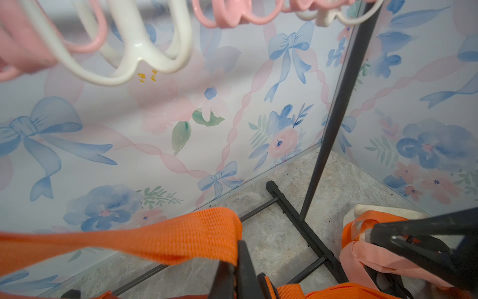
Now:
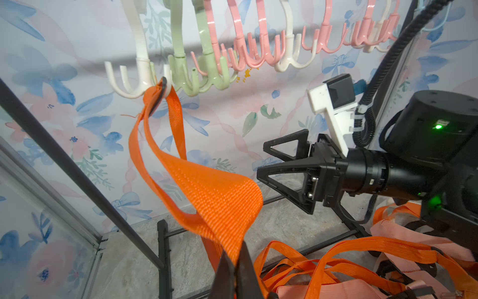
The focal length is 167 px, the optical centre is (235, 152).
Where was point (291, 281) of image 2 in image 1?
out of view
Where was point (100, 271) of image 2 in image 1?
out of view
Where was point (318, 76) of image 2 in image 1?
[266, 64]
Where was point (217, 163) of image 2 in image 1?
[145, 194]
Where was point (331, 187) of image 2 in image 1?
moved
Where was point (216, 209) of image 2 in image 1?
moved
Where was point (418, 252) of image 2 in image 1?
out of view
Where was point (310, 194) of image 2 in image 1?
moved
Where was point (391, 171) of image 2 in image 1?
moved
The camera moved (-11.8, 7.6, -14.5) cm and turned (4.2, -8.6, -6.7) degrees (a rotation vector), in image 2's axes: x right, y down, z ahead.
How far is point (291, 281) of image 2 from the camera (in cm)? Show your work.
Match in image 1: out of view, so can't triangulate
Depth ≈ 41.1 cm
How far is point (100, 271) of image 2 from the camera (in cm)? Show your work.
Match in image 1: out of view, so can't triangulate
Depth ≈ 49.1 cm
